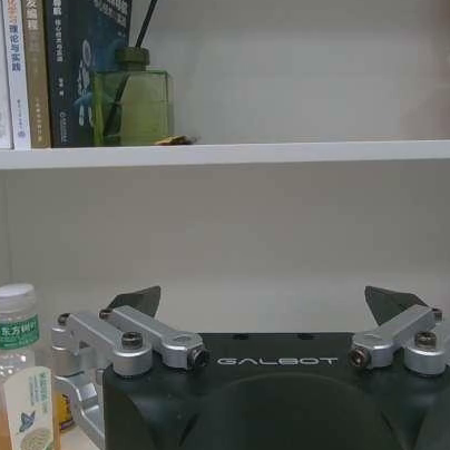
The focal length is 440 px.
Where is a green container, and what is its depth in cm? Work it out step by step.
Position in the image: (131, 96)
Edges: (94, 98), (171, 96)
Apparent size = sqrt((171 - 94)^2 + (98 - 96)^2) = 77 px
Physical size ≈ 9.0 cm
Distance = focal length * physical size / apparent size = 440 * 9.0 / 77 = 51.4 cm
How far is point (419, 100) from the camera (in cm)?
66.7
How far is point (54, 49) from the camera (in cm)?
44.7
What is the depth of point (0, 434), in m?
0.44
